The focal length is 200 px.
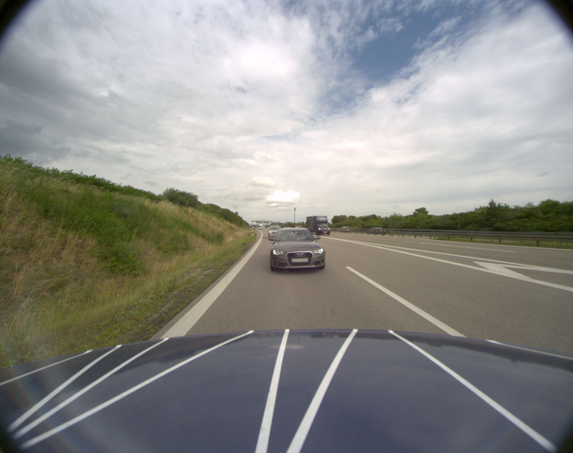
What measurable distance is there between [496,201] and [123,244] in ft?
155

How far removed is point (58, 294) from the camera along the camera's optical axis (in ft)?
17.6

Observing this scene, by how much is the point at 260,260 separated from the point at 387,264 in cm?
572

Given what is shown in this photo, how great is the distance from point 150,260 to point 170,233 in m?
5.33

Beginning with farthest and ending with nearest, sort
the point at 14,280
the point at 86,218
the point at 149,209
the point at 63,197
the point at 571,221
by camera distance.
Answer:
the point at 571,221 → the point at 149,209 → the point at 63,197 → the point at 86,218 → the point at 14,280

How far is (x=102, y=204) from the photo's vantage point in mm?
10912

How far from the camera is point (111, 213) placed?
11157 mm

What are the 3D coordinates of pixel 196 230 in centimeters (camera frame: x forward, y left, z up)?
(1885, 850, -15)

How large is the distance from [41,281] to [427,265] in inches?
484

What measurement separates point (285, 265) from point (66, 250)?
7407mm

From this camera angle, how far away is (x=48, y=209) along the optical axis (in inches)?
304

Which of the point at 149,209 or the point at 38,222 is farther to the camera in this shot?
the point at 149,209

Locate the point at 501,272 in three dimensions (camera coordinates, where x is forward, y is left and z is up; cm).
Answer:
(637, -675, -139)

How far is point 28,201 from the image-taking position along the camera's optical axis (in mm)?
7855

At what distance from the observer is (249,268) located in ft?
26.2

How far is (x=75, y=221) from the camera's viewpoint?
7932 millimetres

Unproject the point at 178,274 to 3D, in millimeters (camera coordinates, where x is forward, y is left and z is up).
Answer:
(7813, 4251, -1788)

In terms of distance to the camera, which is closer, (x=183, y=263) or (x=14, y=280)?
(x=14, y=280)

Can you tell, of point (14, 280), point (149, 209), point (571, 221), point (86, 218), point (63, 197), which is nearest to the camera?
point (14, 280)

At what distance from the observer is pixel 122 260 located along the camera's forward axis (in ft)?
25.0

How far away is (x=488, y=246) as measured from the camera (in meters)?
14.1

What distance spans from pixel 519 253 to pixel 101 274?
18929 mm
